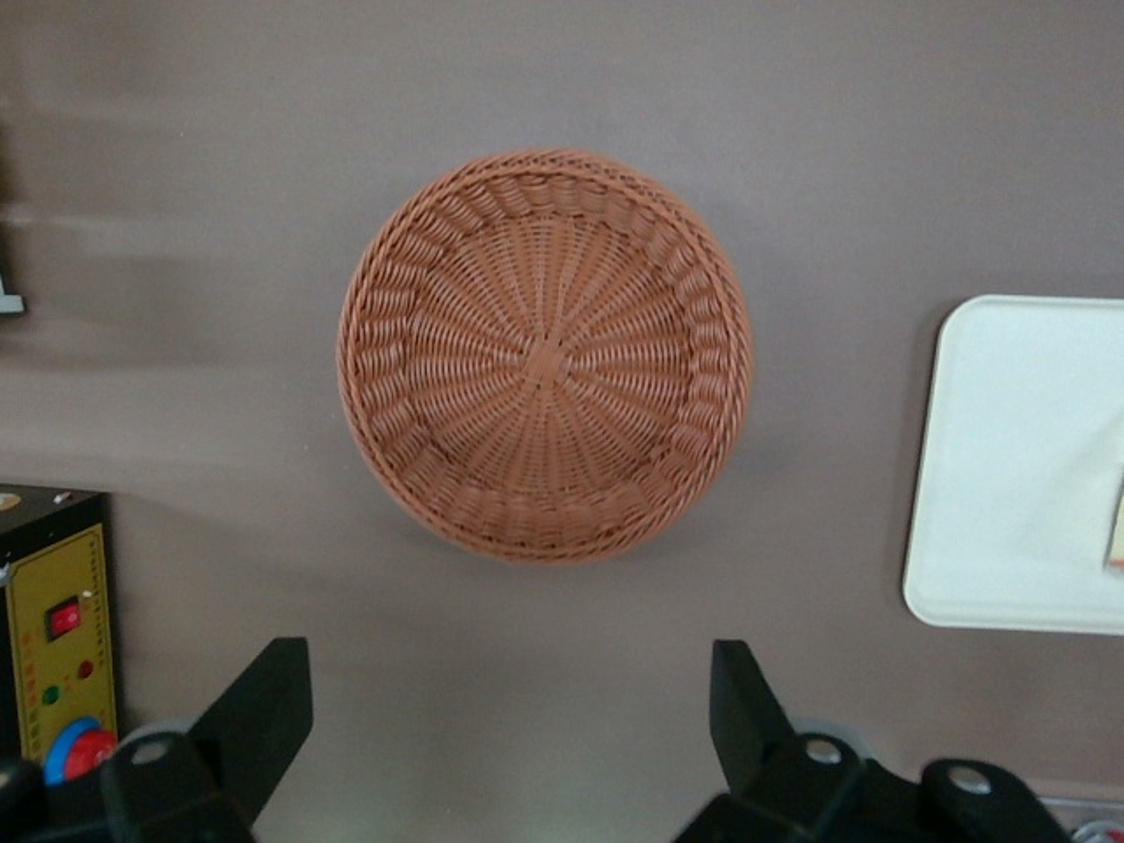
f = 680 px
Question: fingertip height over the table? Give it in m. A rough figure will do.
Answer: 0.38

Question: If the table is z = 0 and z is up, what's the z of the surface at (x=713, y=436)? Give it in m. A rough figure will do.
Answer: 0.06

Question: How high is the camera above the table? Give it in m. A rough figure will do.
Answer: 0.53

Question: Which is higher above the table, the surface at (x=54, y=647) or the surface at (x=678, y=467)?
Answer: surface at (x=54, y=647)

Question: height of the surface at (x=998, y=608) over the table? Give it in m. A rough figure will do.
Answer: 0.00

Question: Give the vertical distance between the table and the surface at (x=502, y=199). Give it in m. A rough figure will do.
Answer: 0.03

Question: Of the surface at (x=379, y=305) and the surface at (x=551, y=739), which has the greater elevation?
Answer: surface at (x=379, y=305)

